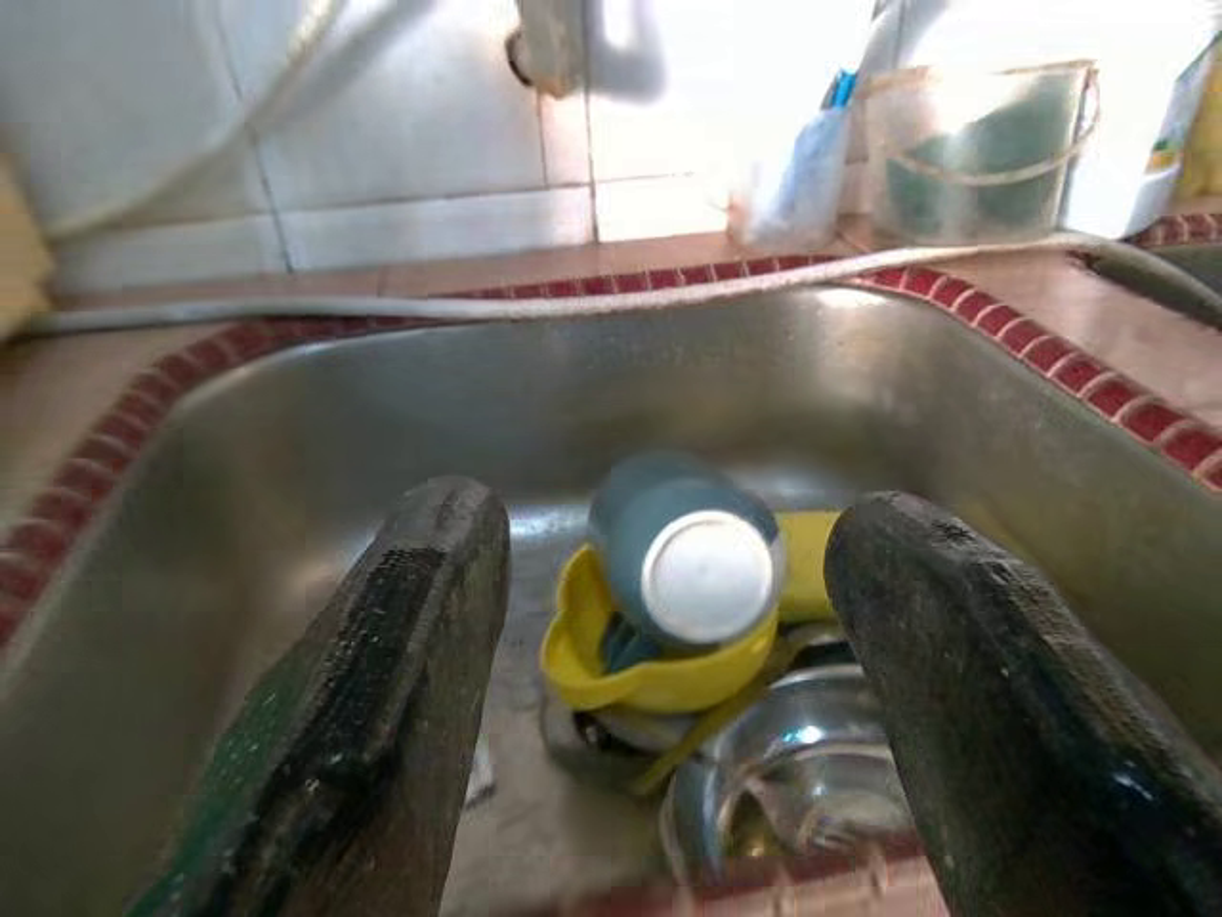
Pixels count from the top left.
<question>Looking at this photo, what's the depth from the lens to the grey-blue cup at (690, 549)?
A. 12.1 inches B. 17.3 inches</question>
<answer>A</answer>
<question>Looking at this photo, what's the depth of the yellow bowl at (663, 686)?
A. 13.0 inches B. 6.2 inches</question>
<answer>A</answer>
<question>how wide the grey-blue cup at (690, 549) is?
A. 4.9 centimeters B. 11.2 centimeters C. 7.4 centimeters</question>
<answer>C</answer>
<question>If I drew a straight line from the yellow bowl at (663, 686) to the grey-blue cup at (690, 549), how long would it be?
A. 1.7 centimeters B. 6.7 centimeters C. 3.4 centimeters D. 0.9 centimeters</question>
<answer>B</answer>
